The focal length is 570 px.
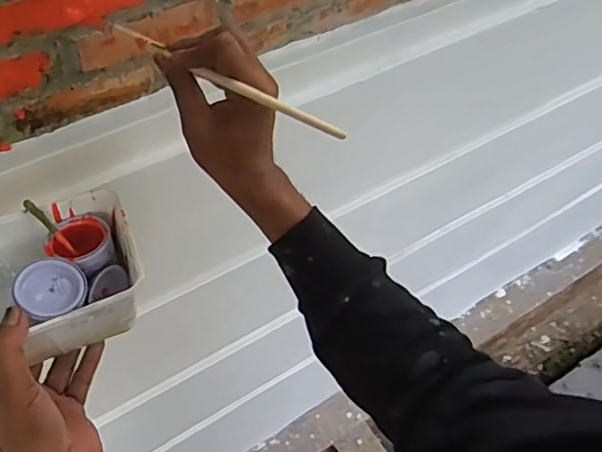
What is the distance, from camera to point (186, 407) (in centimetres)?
83.3

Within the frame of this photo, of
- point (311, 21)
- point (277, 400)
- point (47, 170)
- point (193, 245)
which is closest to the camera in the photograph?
point (47, 170)

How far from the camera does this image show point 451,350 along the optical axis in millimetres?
464

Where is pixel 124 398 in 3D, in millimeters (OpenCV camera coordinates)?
(-278, 270, 879)

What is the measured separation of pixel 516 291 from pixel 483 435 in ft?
5.884

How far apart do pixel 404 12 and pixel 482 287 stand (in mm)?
1397

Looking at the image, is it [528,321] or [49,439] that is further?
[528,321]

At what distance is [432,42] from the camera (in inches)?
33.53

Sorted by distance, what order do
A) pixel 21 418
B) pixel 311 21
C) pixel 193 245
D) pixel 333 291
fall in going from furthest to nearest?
pixel 193 245
pixel 311 21
pixel 333 291
pixel 21 418

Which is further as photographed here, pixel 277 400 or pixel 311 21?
pixel 277 400

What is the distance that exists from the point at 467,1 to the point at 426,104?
4.149 ft

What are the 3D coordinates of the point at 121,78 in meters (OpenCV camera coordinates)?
(-0.193, -0.158, 0.588)

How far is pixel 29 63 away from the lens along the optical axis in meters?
0.513

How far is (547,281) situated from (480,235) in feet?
0.933

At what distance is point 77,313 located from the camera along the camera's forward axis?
0.415 meters

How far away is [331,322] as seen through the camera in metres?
0.473

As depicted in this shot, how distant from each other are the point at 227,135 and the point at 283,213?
0.080m

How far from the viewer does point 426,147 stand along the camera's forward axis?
2.196 m

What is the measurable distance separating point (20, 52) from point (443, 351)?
1.476 ft

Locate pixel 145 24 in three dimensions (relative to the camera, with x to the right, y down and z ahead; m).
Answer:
(-0.160, -0.207, 0.564)

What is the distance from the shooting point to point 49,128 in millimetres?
574

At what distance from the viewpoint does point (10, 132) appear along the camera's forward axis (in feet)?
1.802

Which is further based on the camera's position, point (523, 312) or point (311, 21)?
point (523, 312)
